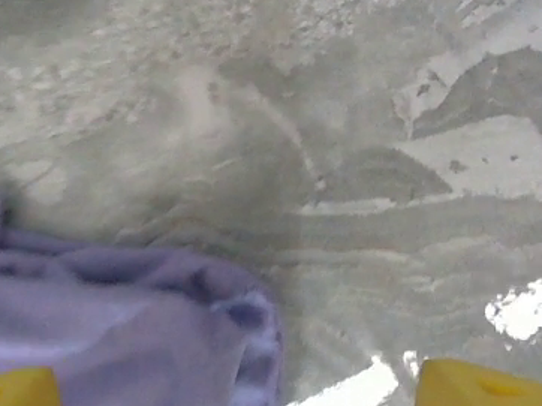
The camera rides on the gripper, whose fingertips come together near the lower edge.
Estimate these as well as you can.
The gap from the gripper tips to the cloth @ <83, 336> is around 4.9 cm.
